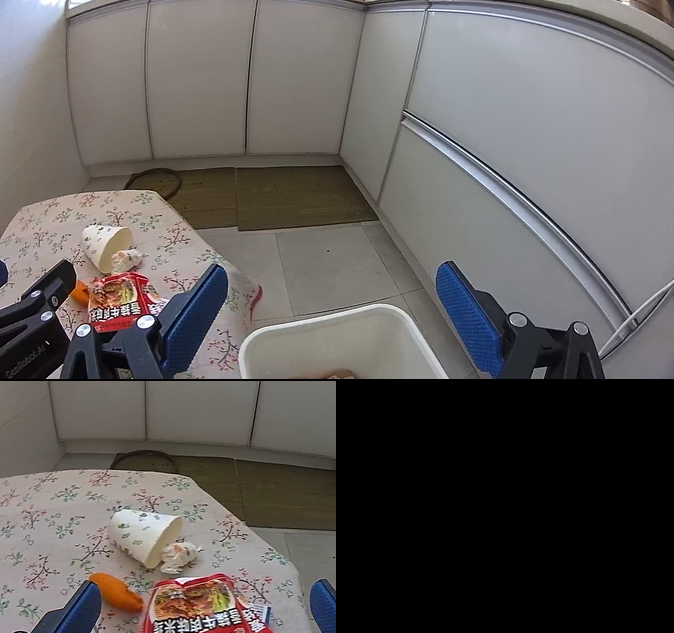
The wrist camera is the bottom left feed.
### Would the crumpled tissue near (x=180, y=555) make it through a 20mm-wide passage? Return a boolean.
False

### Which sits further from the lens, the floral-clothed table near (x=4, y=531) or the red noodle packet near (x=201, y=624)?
floral-clothed table

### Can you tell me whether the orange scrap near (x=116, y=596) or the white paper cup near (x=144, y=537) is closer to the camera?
orange scrap

